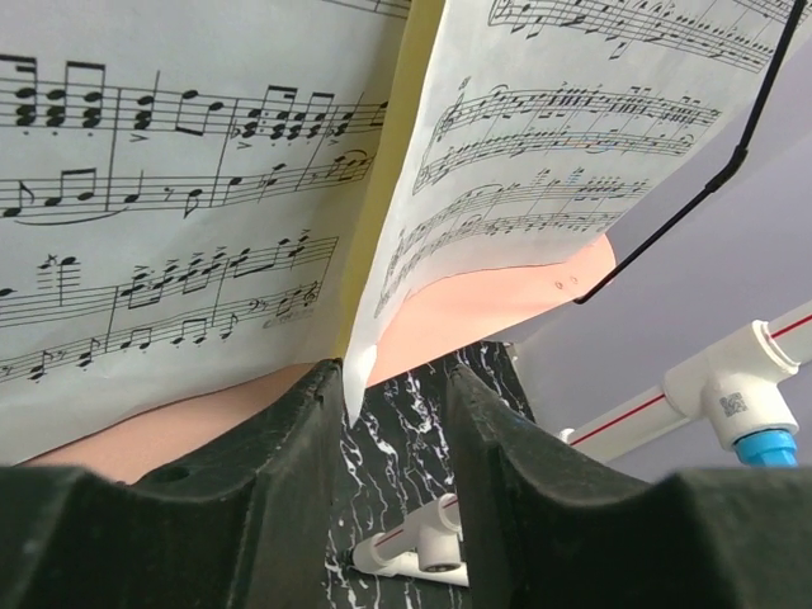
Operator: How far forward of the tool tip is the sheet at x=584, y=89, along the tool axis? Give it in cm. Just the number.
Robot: 7.8
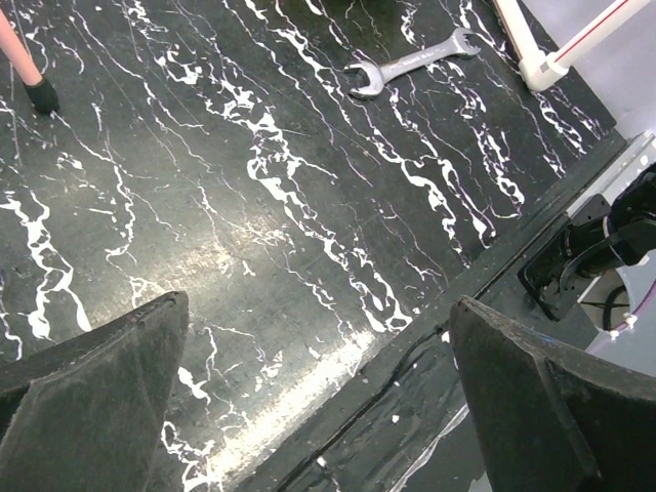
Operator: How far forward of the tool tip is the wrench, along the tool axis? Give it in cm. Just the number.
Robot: 39.4
